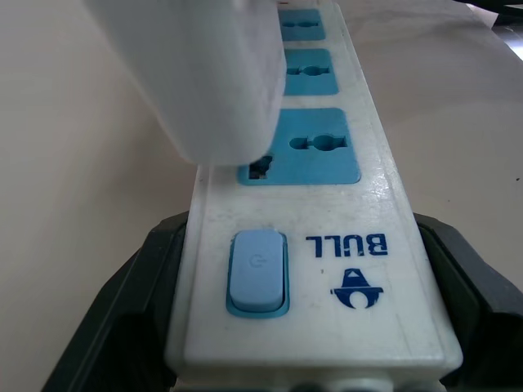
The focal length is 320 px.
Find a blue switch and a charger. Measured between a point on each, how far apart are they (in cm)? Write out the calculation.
Blue switch: at (256, 272), depth: about 6.5 cm
Charger: at (204, 73), depth: about 5.6 cm
Offset across the image: about 3.8 cm
Depth offset = 6.5 - 5.6 = 0.9 cm
Total distance = sqrt(offset across the image^2 + depth offset^2) = sqrt(3.8^2 + 0.9^2) = 3.9 cm
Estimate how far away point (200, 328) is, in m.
0.061
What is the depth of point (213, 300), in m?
0.064
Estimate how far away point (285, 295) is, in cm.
6.4
